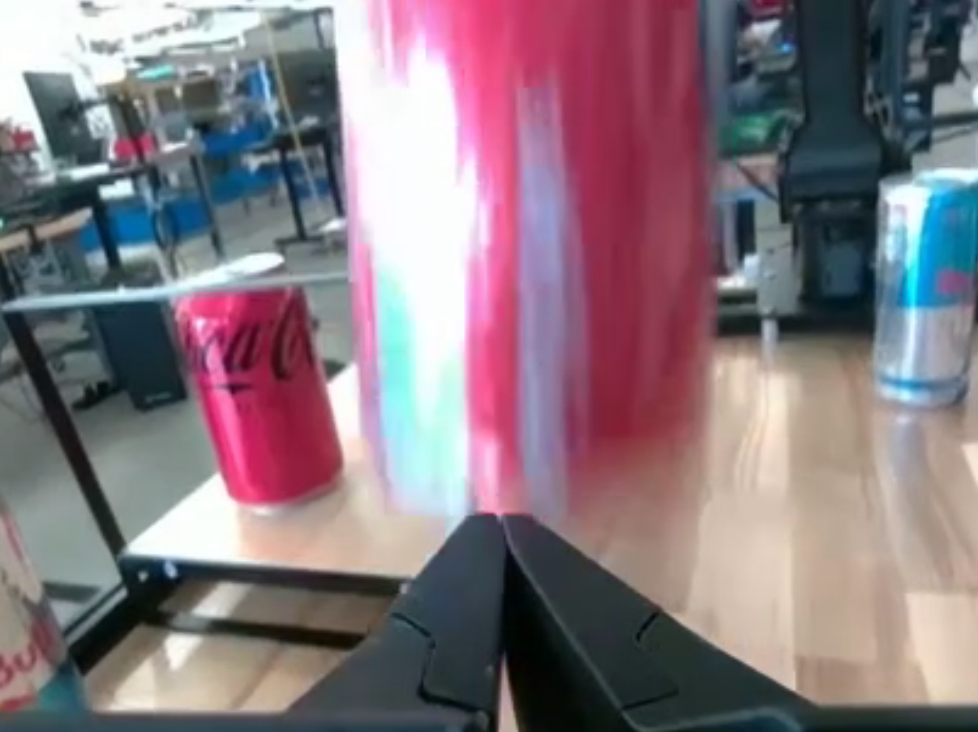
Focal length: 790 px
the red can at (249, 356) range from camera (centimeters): 37.8
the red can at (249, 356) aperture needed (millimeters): 62
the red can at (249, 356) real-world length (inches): 4.4
